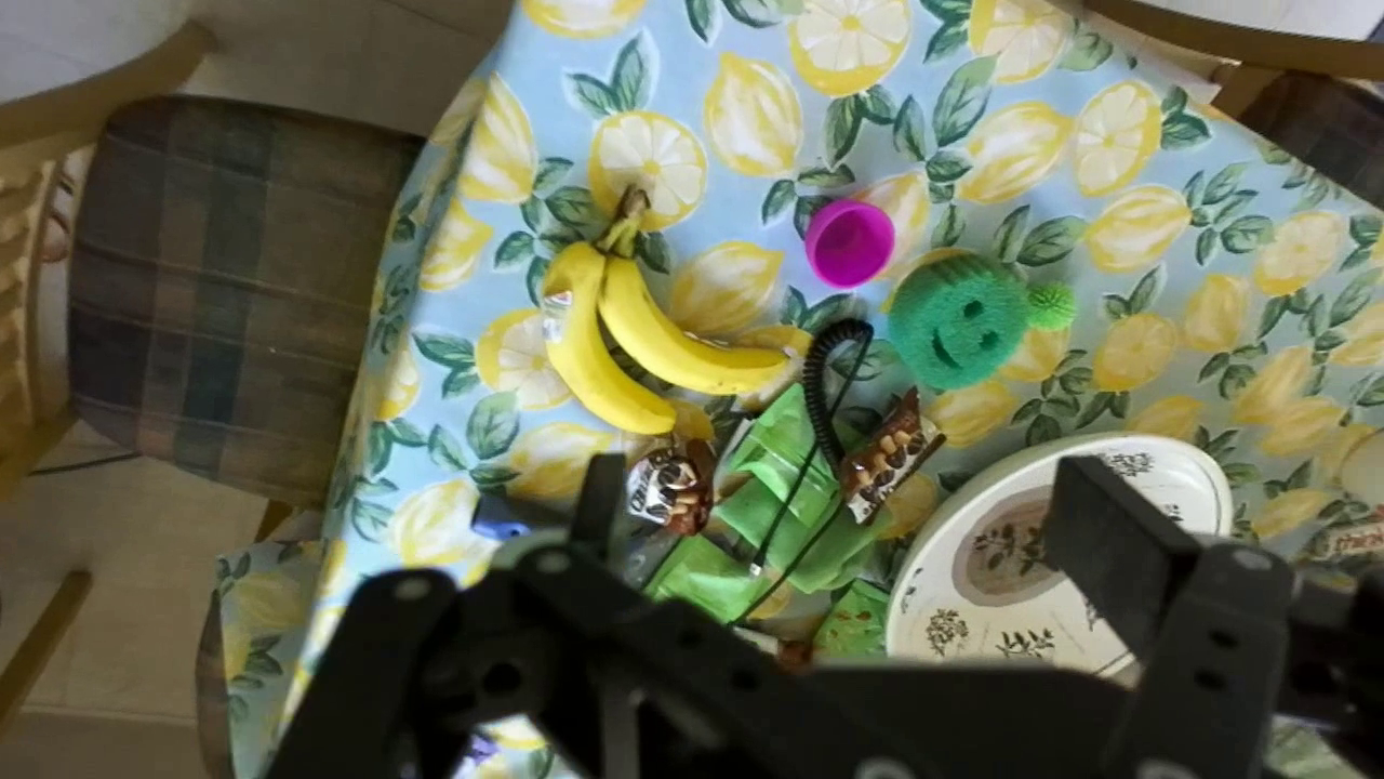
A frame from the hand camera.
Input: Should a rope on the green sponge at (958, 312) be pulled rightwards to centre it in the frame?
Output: no
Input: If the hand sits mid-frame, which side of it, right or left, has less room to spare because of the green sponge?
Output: right
